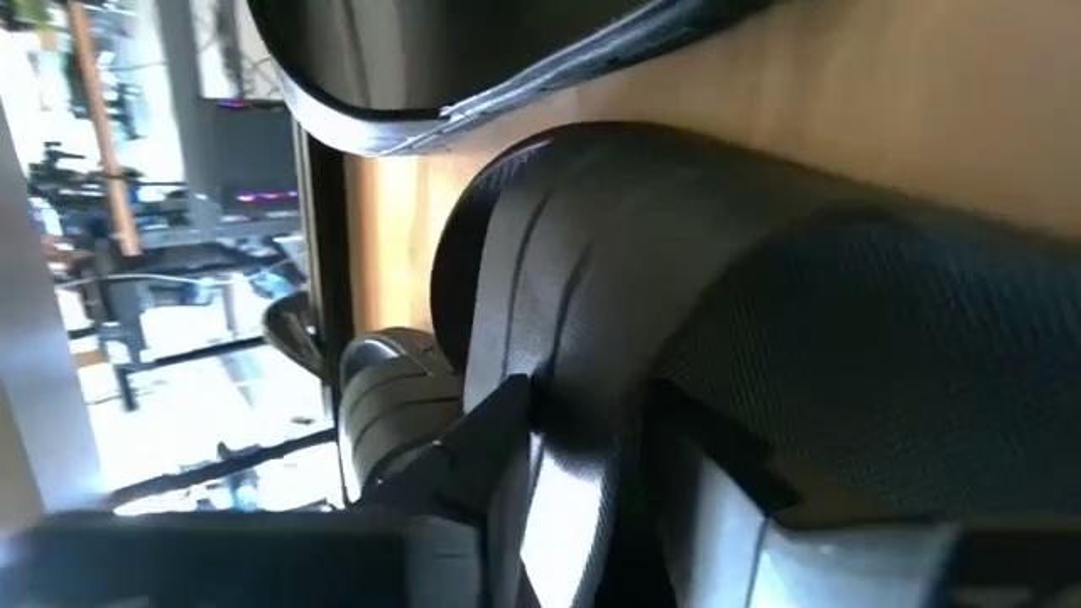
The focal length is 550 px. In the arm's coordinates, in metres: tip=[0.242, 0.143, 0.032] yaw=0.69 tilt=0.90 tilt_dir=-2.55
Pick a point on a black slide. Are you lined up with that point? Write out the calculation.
Black slide: at (710, 372)
Going straight down, the gripper lands at: (594, 403)
Gap right in the picture ≈ 0.014 m
Gap up in the picture ≈ 0.006 m
Picture right, in the arm's axes = (cos(yaw), sin(yaw)) = (cos(0.69), sin(0.69)) = (0.771, 0.637)
Picture up, in the arm's axes = (-sin(yaw), cos(yaw)) = (-0.637, 0.771)
Move = gap right * picture right + gap up * picture up = 0.014 * (0.771, 0.637) + 0.006 * (-0.637, 0.771) = (0.007, 0.014) m
Target = tip + move = (0.242, 0.143) + (0.007, 0.014) = (0.249, 0.157) m
Length of the move = sqrt(0.007^2 + 0.014^2) = 0.016 m
Lined up (within 0.02 m)? 0.016 < 0.02, so yes
